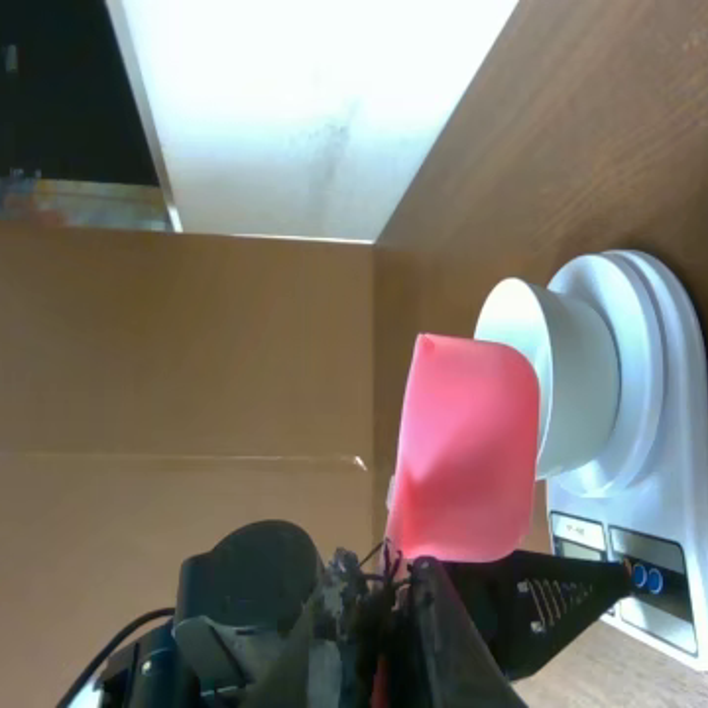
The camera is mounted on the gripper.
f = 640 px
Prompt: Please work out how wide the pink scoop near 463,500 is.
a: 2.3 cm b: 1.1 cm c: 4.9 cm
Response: a

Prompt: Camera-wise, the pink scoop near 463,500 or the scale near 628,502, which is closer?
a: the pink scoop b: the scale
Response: a

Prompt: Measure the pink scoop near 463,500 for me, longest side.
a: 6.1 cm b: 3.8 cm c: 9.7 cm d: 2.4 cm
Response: b

